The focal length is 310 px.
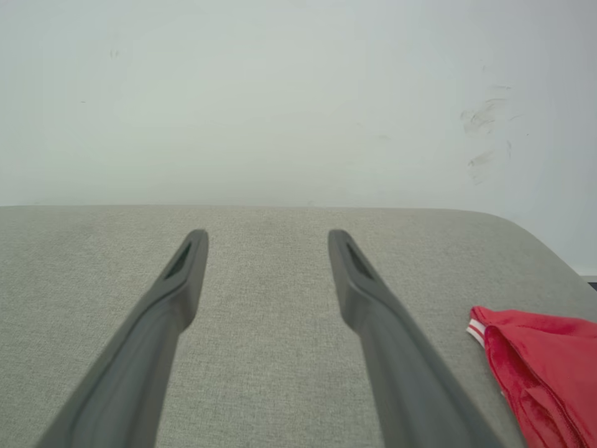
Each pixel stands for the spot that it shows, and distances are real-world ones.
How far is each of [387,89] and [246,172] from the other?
337 mm

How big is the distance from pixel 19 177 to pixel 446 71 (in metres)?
1.04

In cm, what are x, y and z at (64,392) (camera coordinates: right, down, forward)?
(-19.7, 14.3, 23.0)

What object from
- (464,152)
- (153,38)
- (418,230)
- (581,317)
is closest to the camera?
(581,317)

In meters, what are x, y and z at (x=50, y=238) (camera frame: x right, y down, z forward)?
(-0.380, 0.023, 0.420)

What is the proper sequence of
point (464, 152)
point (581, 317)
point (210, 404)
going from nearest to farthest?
point (210, 404) → point (581, 317) → point (464, 152)

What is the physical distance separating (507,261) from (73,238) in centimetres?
60.3

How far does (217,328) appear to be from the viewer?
289mm

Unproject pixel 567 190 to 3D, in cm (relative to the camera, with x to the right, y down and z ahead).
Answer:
(57.9, -7.3, 69.2)

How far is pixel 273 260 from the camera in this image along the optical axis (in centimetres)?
38.0

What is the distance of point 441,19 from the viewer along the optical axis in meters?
0.54

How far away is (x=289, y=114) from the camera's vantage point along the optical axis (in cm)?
62.8

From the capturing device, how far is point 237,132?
25.52 inches

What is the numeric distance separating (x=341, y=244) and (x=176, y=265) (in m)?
0.05

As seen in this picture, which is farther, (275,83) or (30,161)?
(30,161)

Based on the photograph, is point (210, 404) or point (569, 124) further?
point (569, 124)

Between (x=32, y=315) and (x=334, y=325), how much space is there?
32.1cm

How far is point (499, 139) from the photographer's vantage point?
0.65m

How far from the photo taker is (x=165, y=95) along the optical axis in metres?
0.61

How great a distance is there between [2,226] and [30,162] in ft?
1.09

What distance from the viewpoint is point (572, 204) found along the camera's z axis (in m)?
0.71

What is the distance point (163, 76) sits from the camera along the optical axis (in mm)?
589

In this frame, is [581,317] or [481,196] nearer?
[581,317]
